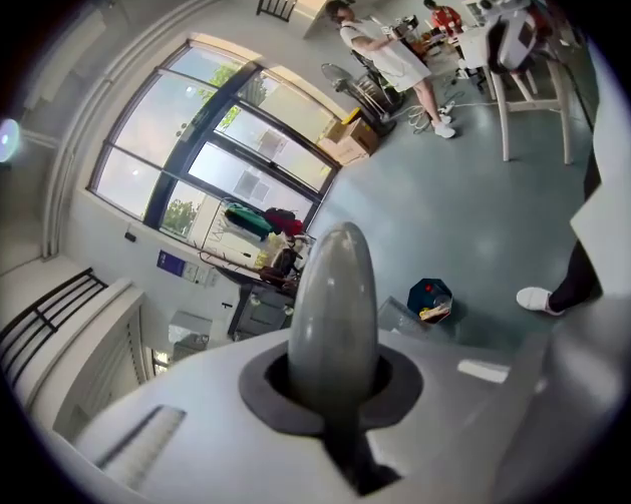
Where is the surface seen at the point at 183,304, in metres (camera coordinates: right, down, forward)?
(-2.109, 0.835, 1.912)

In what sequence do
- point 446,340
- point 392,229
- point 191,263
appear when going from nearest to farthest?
1. point 446,340
2. point 392,229
3. point 191,263

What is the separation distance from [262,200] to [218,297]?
1707 millimetres

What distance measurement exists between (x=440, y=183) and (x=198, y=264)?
2990mm

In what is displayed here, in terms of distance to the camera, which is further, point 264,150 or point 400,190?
point 264,150

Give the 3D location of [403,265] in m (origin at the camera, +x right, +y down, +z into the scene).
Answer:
(0.666, 0.100, 1.045)

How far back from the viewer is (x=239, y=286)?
7.067ft

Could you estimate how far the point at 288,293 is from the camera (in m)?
2.270

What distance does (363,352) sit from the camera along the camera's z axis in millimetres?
68

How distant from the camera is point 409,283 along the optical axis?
0.953 m

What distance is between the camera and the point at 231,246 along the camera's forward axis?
2.054 m

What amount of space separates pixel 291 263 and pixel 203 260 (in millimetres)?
1311

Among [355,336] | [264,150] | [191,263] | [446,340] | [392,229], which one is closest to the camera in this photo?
[355,336]

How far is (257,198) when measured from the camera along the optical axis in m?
2.302

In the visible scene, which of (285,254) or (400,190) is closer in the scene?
(400,190)

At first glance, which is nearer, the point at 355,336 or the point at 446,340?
the point at 355,336

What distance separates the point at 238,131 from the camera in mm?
1865

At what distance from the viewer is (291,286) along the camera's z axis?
7.663 ft

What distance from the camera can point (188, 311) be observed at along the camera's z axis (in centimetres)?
196.8

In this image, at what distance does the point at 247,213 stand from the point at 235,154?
111.3cm

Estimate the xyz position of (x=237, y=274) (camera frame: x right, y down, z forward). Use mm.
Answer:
(-1151, 327, 2088)

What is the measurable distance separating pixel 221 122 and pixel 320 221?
2324 millimetres

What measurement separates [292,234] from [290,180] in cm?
98.5
